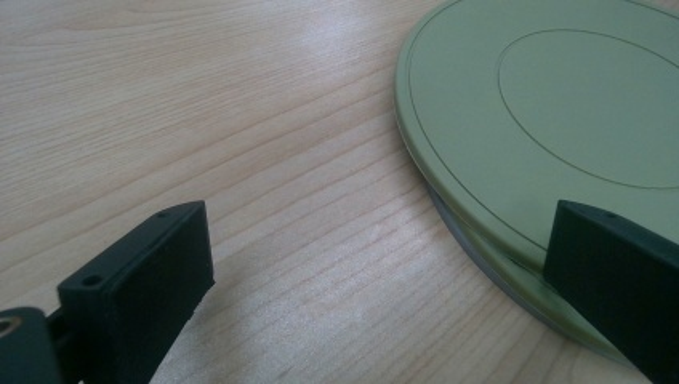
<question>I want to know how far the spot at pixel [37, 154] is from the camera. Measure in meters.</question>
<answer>0.128 m.</answer>
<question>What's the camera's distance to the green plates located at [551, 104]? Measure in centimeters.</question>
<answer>12.2 cm.</answer>
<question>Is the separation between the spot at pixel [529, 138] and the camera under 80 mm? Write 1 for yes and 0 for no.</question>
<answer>0</answer>
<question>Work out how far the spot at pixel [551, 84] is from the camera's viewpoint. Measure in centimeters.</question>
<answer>13.0 cm.</answer>
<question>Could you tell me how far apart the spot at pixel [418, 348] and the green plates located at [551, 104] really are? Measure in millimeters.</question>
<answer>95 mm.</answer>
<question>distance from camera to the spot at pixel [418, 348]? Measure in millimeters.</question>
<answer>100 mm.</answer>
